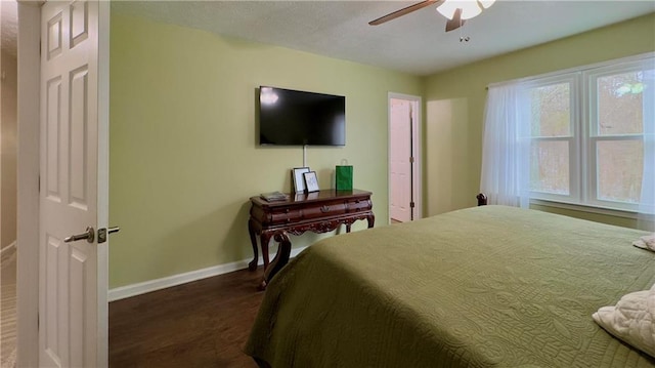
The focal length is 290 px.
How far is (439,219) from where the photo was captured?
206 centimetres

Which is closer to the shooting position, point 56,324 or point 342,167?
point 56,324

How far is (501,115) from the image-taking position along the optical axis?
11.2 ft

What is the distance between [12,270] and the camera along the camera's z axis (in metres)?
2.95

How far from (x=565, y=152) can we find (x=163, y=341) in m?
4.04

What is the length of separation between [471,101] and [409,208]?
1.85 meters

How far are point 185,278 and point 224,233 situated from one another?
543mm

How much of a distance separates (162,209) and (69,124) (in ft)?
4.99

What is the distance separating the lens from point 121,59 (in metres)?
2.43

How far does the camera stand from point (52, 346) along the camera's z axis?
1.47 metres

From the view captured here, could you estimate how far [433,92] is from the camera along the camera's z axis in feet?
14.3

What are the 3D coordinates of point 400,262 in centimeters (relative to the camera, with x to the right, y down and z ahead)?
(33, 36, 131)

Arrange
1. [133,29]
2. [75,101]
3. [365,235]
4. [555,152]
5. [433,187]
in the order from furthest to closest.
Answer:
[433,187]
[555,152]
[133,29]
[365,235]
[75,101]

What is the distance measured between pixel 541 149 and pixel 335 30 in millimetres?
2615

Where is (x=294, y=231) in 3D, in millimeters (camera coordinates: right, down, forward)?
(-329, 465, 2855)

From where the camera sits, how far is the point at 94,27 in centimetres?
113

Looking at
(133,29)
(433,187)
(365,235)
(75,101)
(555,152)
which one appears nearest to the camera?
(75,101)

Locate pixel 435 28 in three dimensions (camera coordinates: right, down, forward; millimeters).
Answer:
(1013, -1460, 2711)

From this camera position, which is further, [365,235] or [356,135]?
[356,135]

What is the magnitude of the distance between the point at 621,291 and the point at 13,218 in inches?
203

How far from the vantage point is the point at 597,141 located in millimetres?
2830

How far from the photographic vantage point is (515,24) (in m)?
2.62
